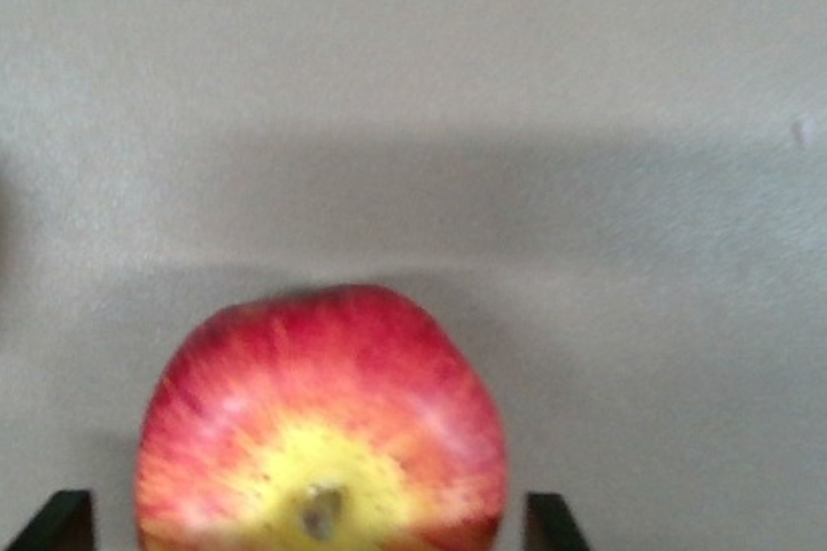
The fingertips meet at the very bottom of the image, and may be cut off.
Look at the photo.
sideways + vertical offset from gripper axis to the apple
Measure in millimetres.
Right 5 mm and up 26 mm
